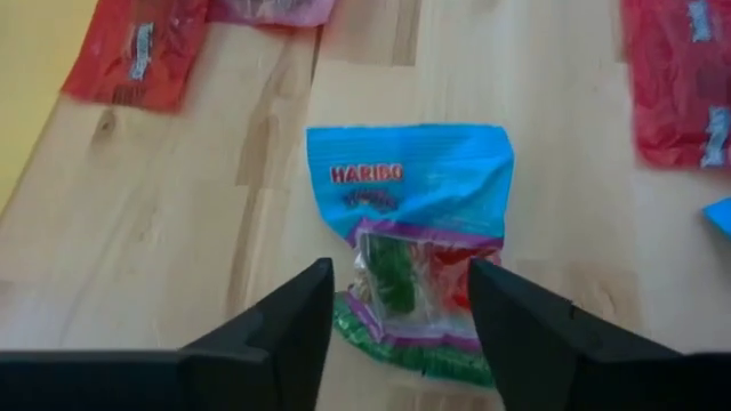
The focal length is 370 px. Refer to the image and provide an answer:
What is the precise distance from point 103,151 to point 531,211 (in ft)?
0.565

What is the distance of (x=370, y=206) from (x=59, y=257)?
0.119 meters

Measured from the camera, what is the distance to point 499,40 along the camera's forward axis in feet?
0.541

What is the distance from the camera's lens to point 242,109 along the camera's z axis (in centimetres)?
15.5

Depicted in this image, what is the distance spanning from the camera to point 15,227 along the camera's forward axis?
140mm

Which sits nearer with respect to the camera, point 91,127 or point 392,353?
point 392,353

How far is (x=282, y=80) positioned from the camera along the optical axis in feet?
0.523

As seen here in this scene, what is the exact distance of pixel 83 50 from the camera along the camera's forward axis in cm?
15.9

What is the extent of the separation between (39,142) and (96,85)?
0.106 ft

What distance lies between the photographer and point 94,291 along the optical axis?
0.434 ft

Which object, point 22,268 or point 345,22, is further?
point 345,22

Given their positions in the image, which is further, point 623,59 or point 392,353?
point 623,59

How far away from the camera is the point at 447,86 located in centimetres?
15.8

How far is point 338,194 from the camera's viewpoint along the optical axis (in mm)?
117

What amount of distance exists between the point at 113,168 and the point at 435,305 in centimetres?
13.5

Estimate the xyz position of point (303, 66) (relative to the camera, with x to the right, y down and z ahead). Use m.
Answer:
(-0.029, -0.062, 0.162)

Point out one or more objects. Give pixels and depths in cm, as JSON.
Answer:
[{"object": "blue Haribo packet", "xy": [411, 194], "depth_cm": 11.4}]

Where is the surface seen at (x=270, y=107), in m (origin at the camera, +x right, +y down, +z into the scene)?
(-0.041, -0.043, 0.155)
